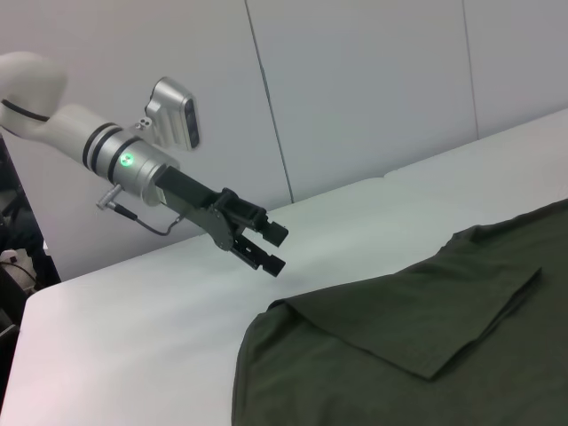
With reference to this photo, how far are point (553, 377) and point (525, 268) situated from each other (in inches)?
6.39

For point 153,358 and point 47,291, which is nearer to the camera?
point 153,358

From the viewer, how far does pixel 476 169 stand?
0.867 metres

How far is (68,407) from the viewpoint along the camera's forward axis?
492 millimetres

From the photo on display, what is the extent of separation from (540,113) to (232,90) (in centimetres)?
62.7

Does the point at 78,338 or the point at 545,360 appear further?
the point at 78,338

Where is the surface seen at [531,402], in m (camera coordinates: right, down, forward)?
(0.160, 0.124, 0.359)

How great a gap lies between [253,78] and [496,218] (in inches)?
16.69

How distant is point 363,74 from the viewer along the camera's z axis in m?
0.915

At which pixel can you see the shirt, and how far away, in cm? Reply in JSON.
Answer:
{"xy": [399, 356], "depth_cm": 43.9}

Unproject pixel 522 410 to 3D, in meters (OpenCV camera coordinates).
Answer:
(0.152, 0.128, 0.354)

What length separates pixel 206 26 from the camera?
2.627ft

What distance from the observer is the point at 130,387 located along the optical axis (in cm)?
50.1

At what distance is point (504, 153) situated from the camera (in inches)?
35.56

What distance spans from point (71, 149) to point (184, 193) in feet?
0.401

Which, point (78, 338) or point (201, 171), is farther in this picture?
point (201, 171)

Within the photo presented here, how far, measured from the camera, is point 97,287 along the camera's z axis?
0.764m

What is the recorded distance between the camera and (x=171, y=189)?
1.702ft
